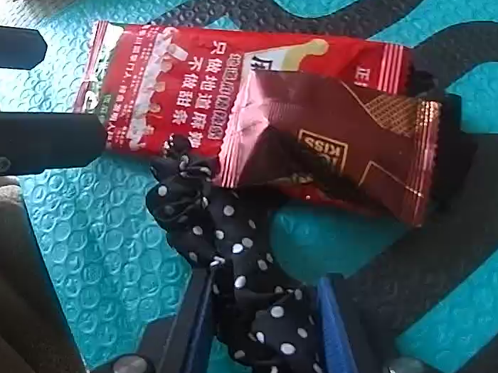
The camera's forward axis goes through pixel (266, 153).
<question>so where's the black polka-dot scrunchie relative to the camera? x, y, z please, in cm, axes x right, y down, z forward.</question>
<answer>(-0.1, 3.8, 11.7)</answer>
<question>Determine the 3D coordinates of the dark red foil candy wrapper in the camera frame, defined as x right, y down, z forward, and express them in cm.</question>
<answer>(2.0, -0.8, 13.1)</answer>
